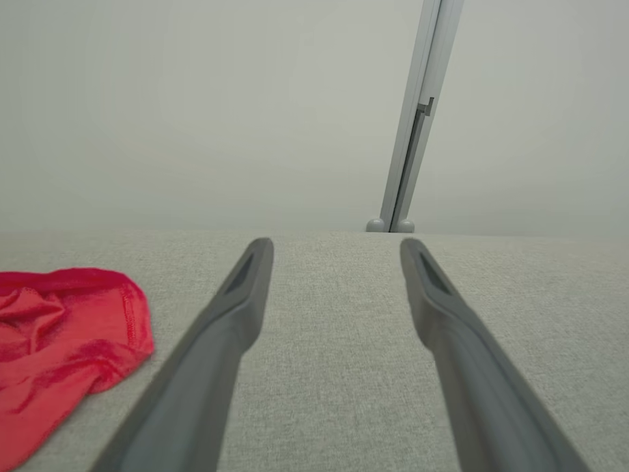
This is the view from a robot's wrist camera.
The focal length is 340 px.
Q1. Where along the depth axis is the spot at pixel [143, 271], counting from the camera? (Unit: mm) Tell me briefly.
A1. The camera is 318 mm from the spot at pixel [143, 271].

Q2. Distance of the spot at pixel [278, 291] relative to the crumpled red garment located at [13, 344]? (Unit: mm) Tell me briefly.
A2. About 175 mm apart.

Q3. Where along the depth axis is the spot at pixel [382, 366], counting from the camera? (Unit: mm) Tell me briefly.
A3. 232 mm or so.

